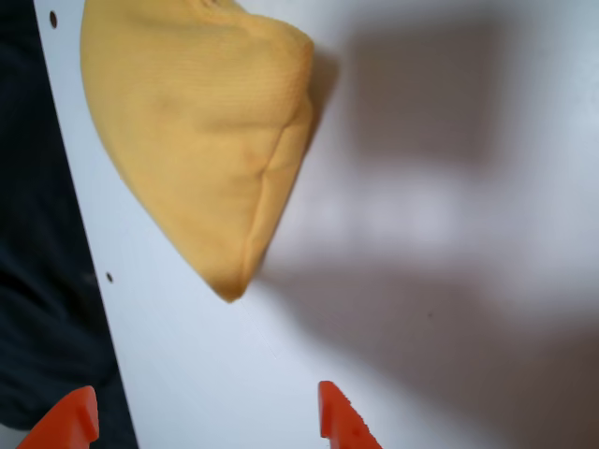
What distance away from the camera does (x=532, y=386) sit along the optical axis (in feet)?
0.354

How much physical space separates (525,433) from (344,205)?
0.104 meters

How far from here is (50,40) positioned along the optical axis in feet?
0.653

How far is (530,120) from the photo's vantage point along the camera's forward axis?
87 millimetres

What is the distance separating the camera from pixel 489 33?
85 millimetres

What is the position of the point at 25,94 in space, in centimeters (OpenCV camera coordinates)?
(-26.1, -12.9, 30.8)

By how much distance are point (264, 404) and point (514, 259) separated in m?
0.166

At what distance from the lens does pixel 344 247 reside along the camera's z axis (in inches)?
5.12

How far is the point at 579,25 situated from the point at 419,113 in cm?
4.2

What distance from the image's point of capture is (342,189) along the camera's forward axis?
12.3 cm

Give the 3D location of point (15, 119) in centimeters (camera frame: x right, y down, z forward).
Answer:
(-27.8, -10.9, 31.6)

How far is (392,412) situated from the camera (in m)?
0.145

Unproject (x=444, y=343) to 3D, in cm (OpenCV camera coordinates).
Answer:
(5.4, 4.2, 12.0)

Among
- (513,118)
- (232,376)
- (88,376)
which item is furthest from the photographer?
(88,376)

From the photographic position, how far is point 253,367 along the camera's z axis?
7.63 inches

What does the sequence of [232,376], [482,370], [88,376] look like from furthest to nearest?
1. [88,376]
2. [232,376]
3. [482,370]

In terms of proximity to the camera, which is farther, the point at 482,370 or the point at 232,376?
the point at 232,376

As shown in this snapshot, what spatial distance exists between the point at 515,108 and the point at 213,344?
7.81 inches

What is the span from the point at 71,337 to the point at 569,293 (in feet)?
1.801

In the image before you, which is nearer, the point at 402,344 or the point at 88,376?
the point at 402,344

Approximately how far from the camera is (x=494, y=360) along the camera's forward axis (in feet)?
0.368

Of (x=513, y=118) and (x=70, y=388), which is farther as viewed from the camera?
(x=70, y=388)
